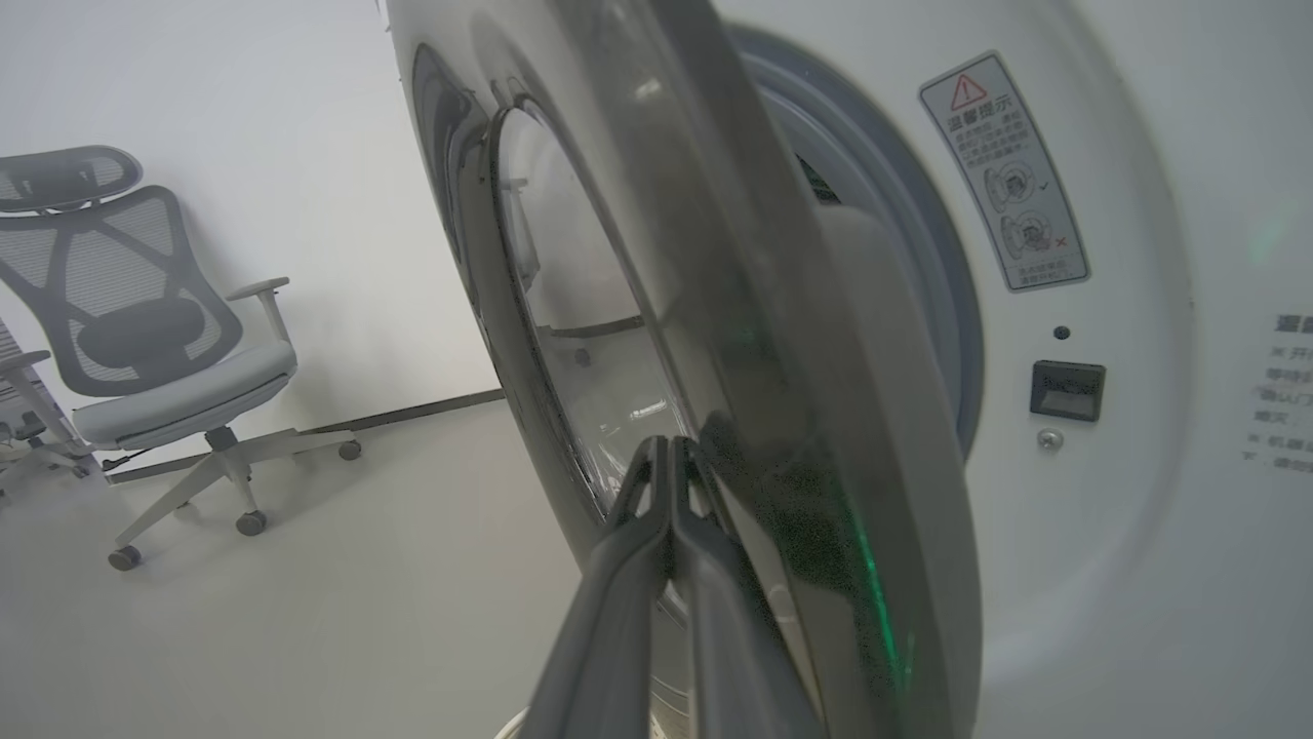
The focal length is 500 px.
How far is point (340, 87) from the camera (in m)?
1.306
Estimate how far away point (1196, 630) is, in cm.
15.5
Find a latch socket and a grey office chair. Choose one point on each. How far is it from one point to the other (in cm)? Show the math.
Latch socket: at (1067, 390), depth ≈ 17.5 cm
Grey office chair: at (155, 339), depth ≈ 135.8 cm
Difference in the image plane ≈ 156.0 cm
Depth difference = 135.8 − 17.5 = 118.3 cm
Distance = √(difference in the image plane² + depth difference²) = √(156.0² + 118.3²) = 195.8 cm
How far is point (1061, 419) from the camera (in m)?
0.180
